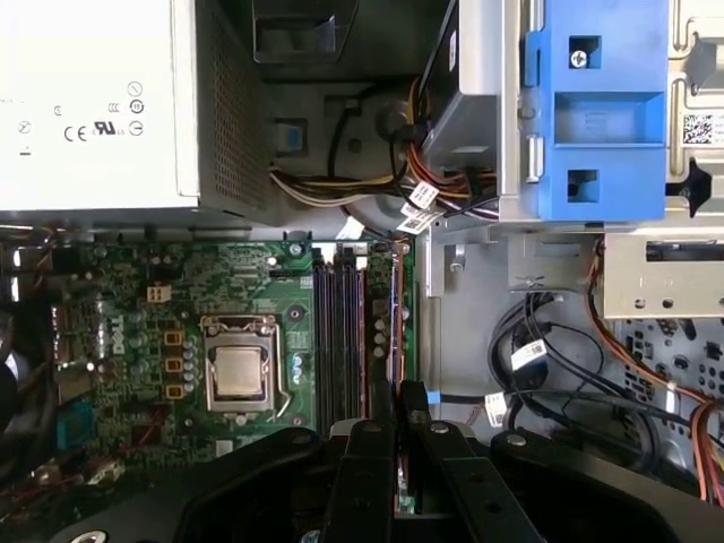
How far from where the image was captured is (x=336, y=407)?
30.0cm

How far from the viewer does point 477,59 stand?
15.3cm

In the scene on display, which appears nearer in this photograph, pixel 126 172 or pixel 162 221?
pixel 126 172

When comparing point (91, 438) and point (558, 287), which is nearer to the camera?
point (558, 287)

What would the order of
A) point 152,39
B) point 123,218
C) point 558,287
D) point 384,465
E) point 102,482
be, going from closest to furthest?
1. point 384,465
2. point 152,39
3. point 123,218
4. point 558,287
5. point 102,482

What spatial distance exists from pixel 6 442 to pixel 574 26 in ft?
1.008

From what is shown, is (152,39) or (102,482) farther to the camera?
(102,482)

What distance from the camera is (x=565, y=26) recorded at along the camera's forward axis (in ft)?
0.470

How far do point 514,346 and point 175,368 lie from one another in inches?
9.24

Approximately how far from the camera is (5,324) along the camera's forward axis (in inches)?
8.68

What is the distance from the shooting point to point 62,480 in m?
0.290

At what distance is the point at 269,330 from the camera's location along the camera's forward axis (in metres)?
0.302

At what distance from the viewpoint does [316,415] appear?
30.2cm

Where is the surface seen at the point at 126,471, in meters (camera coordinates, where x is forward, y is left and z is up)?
(0.308, 0.165, -0.135)

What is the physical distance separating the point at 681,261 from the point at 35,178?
0.758 feet

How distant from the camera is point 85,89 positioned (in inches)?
6.09

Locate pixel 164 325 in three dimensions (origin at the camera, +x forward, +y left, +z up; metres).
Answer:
(0.302, 0.135, -0.033)

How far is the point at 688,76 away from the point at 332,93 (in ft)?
0.685

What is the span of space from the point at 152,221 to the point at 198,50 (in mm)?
102

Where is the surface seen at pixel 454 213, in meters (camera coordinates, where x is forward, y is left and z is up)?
(0.299, -0.061, 0.042)

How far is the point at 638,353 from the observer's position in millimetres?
299

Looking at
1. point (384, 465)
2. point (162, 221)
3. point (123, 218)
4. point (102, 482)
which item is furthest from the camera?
point (102, 482)

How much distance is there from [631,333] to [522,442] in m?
0.246
